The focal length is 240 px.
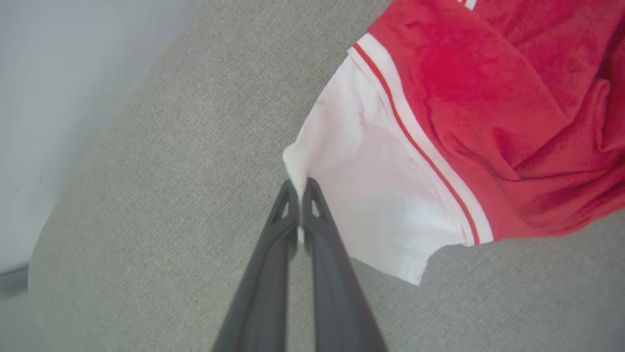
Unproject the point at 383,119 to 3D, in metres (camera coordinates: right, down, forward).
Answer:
(0.052, -0.035, 0.174)

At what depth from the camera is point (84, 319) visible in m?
0.25

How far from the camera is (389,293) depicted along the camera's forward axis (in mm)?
184

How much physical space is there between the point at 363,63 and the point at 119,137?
0.861 ft

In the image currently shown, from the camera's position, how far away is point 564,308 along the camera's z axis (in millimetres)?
171

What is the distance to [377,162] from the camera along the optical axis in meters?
0.17

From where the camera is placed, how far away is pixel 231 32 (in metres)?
0.23

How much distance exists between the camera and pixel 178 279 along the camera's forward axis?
219mm

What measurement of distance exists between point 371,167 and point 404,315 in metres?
0.12

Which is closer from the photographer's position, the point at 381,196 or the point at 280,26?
the point at 381,196

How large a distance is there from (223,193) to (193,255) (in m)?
0.07

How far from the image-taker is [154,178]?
23.3 cm

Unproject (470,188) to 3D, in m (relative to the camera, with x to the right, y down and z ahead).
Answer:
(0.110, 0.015, 0.163)

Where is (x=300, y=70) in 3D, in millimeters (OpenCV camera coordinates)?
(-10, -84, 206)

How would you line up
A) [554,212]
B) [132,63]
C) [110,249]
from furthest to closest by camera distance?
[132,63] → [110,249] → [554,212]

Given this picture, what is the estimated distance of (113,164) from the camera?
0.25 metres

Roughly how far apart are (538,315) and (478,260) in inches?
2.67

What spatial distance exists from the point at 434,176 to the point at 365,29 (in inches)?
5.15

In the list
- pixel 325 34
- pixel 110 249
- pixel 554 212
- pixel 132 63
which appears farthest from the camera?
pixel 132 63

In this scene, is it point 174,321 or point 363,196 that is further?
point 174,321

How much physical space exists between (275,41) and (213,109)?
0.08 meters

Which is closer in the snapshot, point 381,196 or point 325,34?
point 381,196

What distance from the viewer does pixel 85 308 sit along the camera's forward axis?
0.25m
